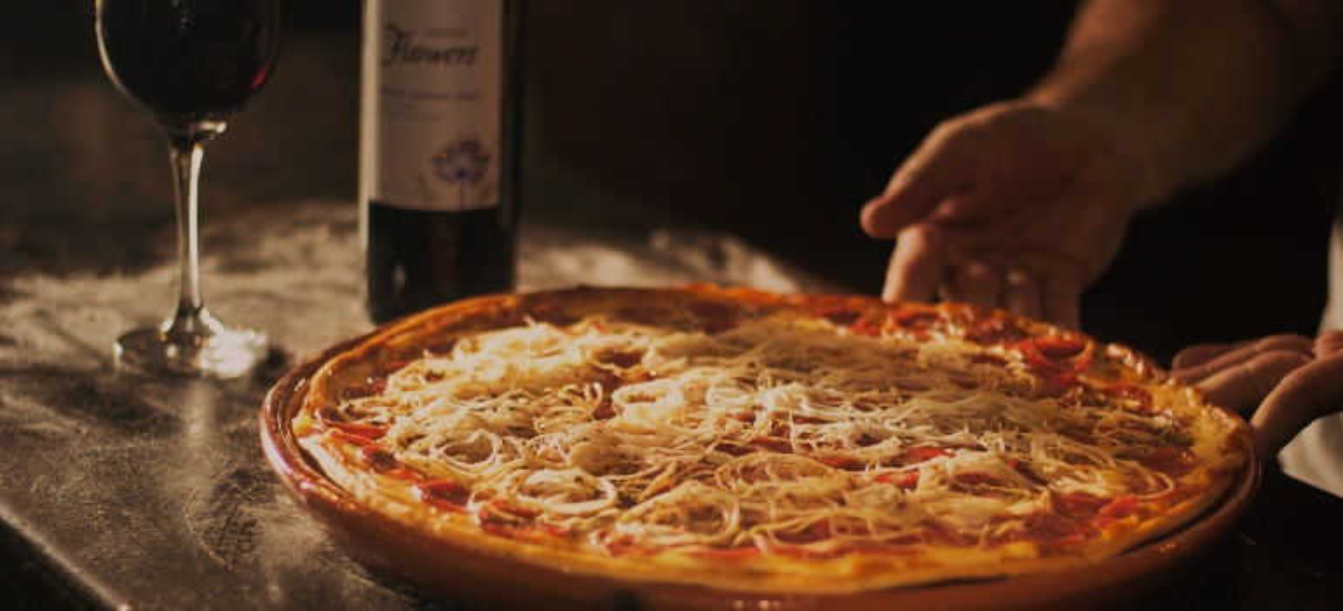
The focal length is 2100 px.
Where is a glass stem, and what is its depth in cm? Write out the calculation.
Pixel: (189, 226)
Edges: (187, 131), (189, 330)
Size in the image = √((189 − 187)² + (330 − 131)²) = 199 px
Physical size ≈ 8.7 cm
Depth = focal length × physical size / size in the image = 2100 × 8.7 / 199 = 91.8 cm
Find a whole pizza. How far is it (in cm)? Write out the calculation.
Pixel: (764, 440)
Edges: (297, 419), (1246, 461)
Size in the image = √((1246 − 297)² + (461 − 419)²) = 950 px
Physical size ≈ 35.0 cm
Depth = focal length × physical size / size in the image = 2100 × 35.0 / 950 = 77.4 cm
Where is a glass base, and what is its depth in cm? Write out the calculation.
Pixel: (194, 350)
Edges: (114, 348), (269, 350)
Size in the image = √((269 − 114)² + (350 − 348)²) = 155 px
Physical size ≈ 6.8 cm
Depth = focal length × physical size / size in the image = 2100 × 6.8 / 155 = 92.1 cm
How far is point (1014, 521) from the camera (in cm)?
71.0
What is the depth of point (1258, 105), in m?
1.162
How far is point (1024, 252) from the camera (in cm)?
105.0
